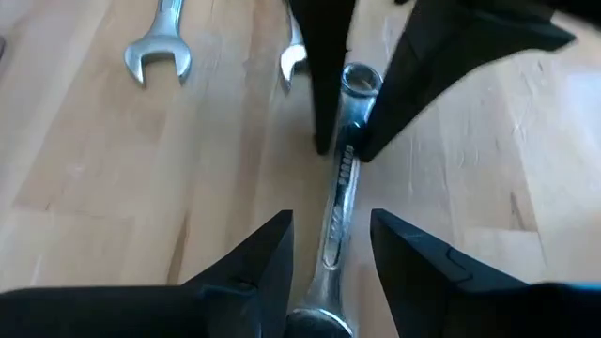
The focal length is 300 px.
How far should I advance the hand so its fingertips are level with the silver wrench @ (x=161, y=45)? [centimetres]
Roughly 5.9 centimetres.

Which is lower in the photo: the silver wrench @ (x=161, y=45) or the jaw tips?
The jaw tips are lower in the photo.

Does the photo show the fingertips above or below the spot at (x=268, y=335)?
The fingertips appear above the spot at (x=268, y=335) in the photo.

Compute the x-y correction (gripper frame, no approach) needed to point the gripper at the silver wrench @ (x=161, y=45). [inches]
The in-plane displacement from the gripper axis to the silver wrench @ (x=161, y=45) amounts to 3.1 inches left and 2.4 inches up.

